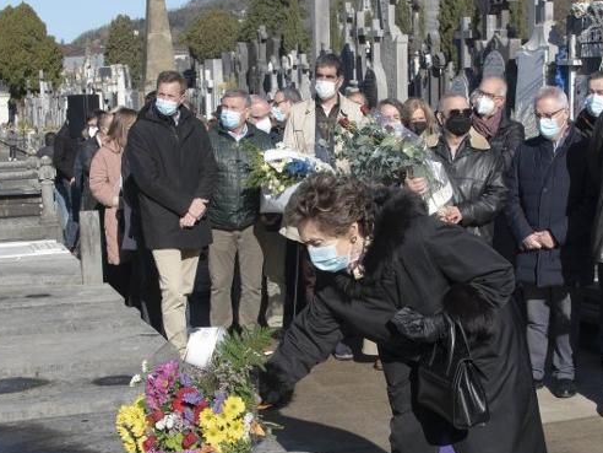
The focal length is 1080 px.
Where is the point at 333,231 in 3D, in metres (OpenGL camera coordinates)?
(0.12, -0.02, -4.05)

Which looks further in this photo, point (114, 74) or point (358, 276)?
point (114, 74)

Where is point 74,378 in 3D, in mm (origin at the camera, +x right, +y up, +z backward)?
(-1539, -1028, -7253)

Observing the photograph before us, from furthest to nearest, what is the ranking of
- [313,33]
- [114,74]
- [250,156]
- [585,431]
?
1. [114,74]
2. [313,33]
3. [250,156]
4. [585,431]

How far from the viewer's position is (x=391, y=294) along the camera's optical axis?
13.5 ft

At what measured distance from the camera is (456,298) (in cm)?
397

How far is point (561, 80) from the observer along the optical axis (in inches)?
875

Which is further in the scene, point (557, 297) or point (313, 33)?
point (313, 33)

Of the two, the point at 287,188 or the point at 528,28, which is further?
the point at 528,28

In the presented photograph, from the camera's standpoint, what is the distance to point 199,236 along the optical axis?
331 inches

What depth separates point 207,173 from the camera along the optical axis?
843 cm

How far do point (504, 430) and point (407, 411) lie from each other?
385mm

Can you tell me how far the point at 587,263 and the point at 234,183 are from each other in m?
2.79

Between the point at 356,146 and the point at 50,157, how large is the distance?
1434 centimetres

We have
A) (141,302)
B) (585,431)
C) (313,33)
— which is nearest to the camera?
(585,431)

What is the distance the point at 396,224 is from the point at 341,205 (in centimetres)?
24

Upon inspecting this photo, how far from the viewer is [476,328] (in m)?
3.95

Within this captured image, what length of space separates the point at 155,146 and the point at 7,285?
3.86 m

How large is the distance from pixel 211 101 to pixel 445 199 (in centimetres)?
2751

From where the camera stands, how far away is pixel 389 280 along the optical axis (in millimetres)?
4093

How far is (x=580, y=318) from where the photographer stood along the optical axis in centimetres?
878

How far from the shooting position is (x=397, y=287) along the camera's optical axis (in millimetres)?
4101

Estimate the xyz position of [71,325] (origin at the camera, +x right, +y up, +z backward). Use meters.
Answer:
(-1.86, -0.80, -8.68)
